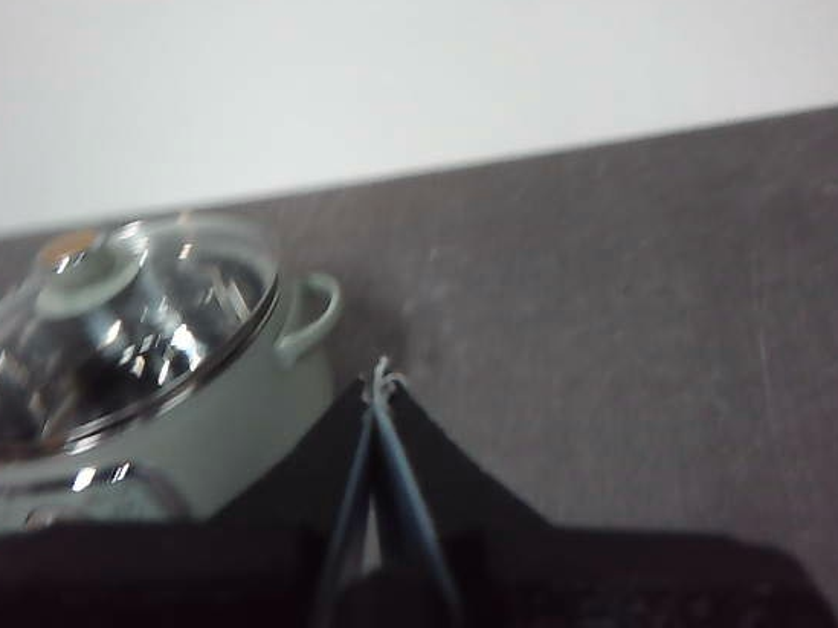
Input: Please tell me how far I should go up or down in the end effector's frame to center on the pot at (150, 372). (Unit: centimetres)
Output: The up/down move of the end effector in its own frame that lines it up with the pot at (150, 372) is 19.2 centimetres down.
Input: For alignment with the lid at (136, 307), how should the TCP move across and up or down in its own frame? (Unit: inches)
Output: Shift 7.1 inches to the left and 5.7 inches down.
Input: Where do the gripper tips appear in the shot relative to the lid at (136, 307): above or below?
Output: In the shot, the gripper tips are below the lid at (136, 307).
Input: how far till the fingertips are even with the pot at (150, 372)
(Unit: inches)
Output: 13.6 inches ahead.
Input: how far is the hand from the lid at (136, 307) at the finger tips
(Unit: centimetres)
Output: Close to 42.2 centimetres.
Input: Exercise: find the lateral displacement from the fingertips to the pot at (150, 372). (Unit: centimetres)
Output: About 17.2 centimetres to the left, I think.
